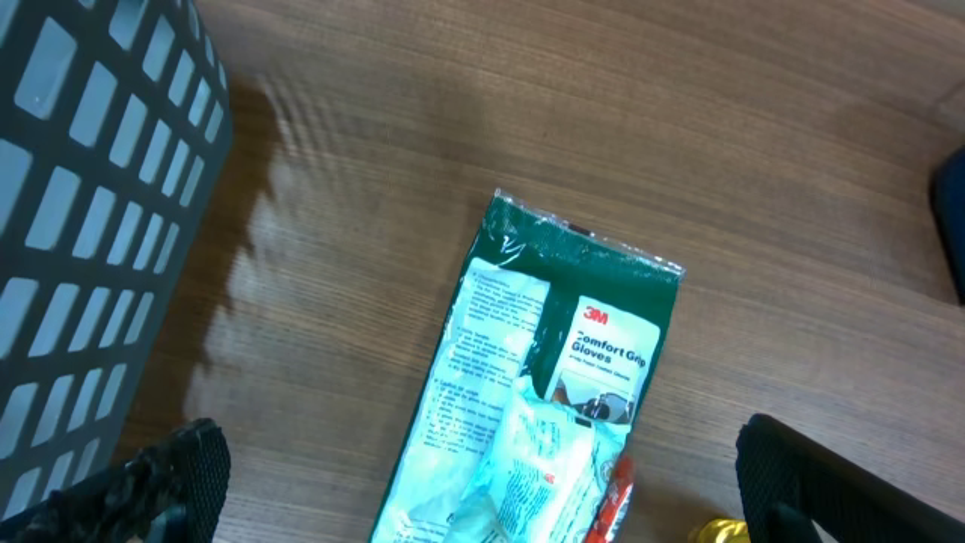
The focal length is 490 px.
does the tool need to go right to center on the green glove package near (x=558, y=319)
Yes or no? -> Yes
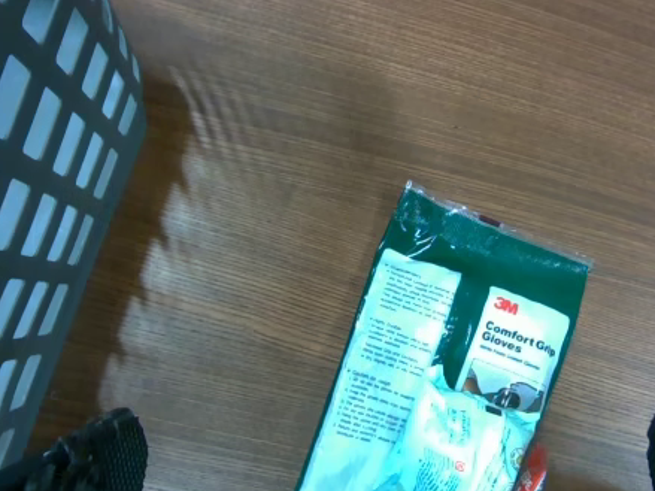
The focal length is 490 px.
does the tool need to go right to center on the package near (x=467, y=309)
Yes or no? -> Yes
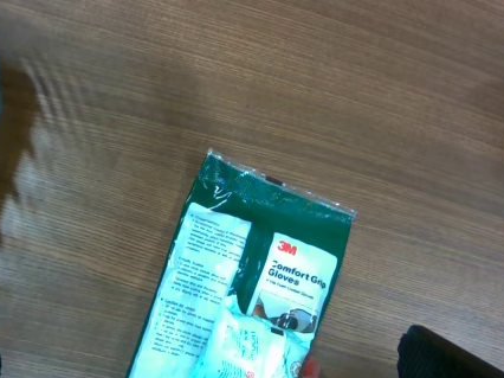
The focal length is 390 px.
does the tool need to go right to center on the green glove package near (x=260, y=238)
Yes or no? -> Yes
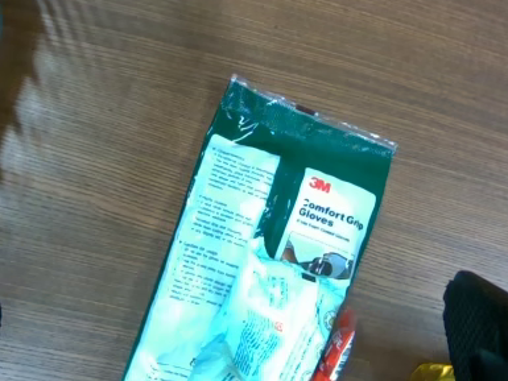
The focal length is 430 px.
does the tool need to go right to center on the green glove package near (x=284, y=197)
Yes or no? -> Yes
